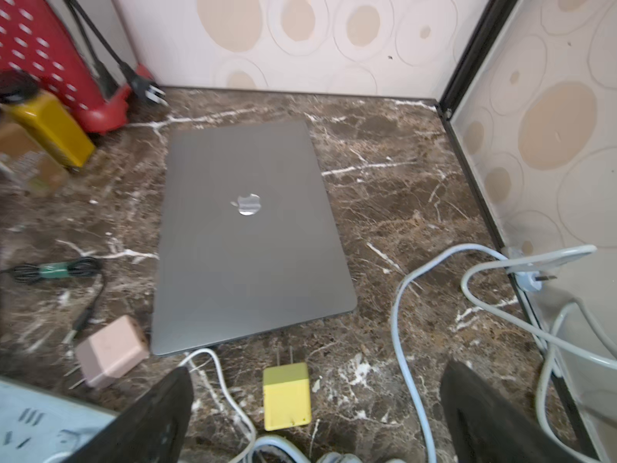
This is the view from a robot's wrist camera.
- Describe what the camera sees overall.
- A closed laptop lies on a brown marbled surface with pale veins, with several cables and small blocky objects around it. The walls behind and to the right are pale with a pattern of circles and ovals. Dark, blurry shapes, probably the gripper's fingers, reach in from the bottom edge.
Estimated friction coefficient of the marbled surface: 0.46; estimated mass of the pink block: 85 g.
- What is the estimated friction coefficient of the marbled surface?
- 0.46
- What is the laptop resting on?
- A brown marbled surface
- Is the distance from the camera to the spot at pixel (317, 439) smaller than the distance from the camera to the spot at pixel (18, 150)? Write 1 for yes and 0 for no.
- 1
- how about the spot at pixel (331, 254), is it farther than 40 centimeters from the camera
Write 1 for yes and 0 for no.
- 0
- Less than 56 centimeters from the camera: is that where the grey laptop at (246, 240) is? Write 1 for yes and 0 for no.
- 1
